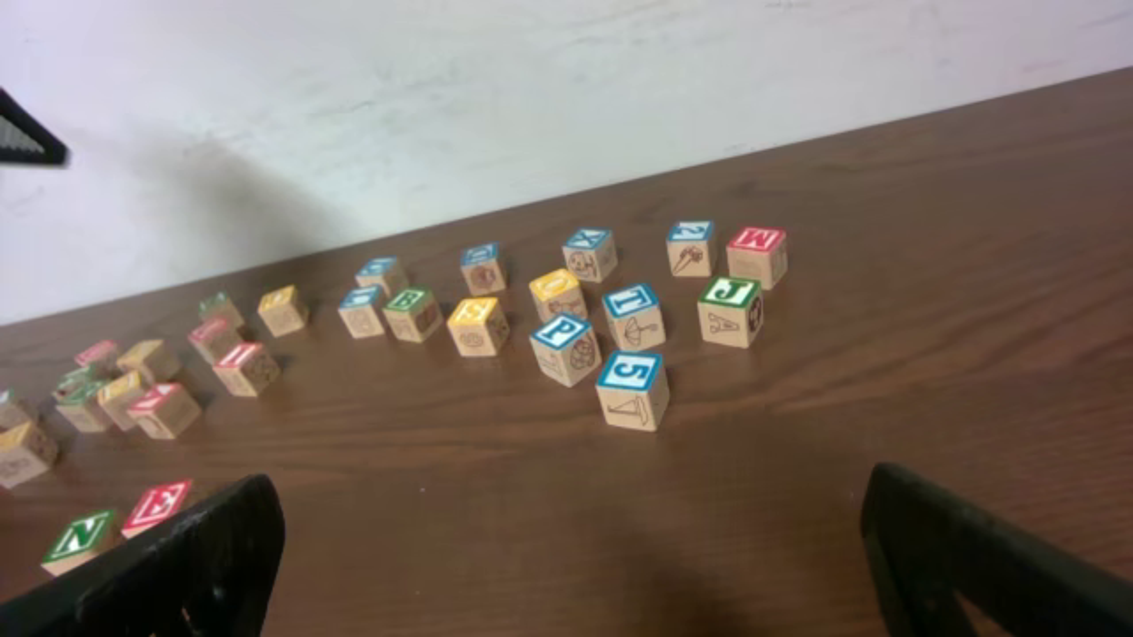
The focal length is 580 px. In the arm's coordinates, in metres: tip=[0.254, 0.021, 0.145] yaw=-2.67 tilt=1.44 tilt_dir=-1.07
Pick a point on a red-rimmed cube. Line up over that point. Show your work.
Red-rimmed cube: at (163, 413)
Going straight down, the gripper lands: below the picture
Offset right in the picture: about -0.332 m
Offset up in the picture: about 0.248 m
Picture right, in the arm's axes = (cos(yaw), sin(yaw)) = (cos(-2.67), sin(-2.67)) = (-0.891, -0.454)
Picture up, in the arm's axes = (-sin(yaw), cos(yaw)) = (0.454, -0.891)
Move = offset right * picture right + offset up * picture up = -0.332 * (-0.891, -0.454) + 0.248 * (0.454, -0.891) = (0.408, -0.070) m
New position = tip + move = (0.254, 0.021) + (0.408, -0.070) = (0.662, -0.049) m
Length of the move = sqrt(0.408^2 + (-0.070)^2) = 0.414 m
Lined up before moving (within 0.02 m)? 0.414 >= 0.02, so no
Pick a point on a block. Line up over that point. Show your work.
Block: at (631, 381)
Going straight down, the gripper lands: below the picture
Offset right in the picture: about 0.005 m
Offset up in the picture: about 0.176 m
Picture right, in the arm's axes = (cos(yaw), sin(yaw)) = (cos(-2.67), sin(-2.67)) = (-0.891, -0.454)
Picture up, in the arm's axes = (-sin(yaw), cos(yaw)) = (0.454, -0.891)
Move = offset right * picture right + offset up * picture up = 0.005 * (-0.891, -0.454) + 0.176 * (0.454, -0.891) = (0.075, -0.159) m
New position = tip + move = (0.254, 0.021) + (0.075, -0.159) = (0.329, -0.138) m
Length of the move = sqrt(0.075^2 + (-0.159)^2) = 0.176 m
Lined up before moving (within 0.02 m)? 0.176 >= 0.02, so no
